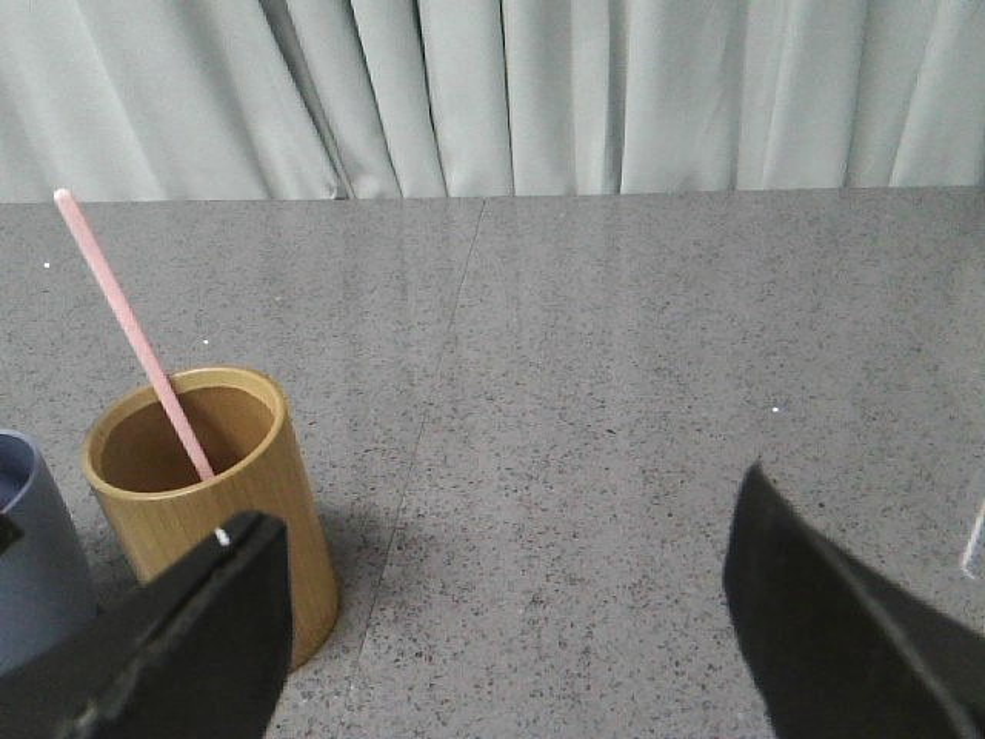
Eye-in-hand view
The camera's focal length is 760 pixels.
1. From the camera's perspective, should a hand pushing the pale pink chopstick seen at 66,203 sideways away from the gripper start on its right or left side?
Right
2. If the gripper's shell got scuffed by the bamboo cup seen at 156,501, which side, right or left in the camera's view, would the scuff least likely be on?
Right
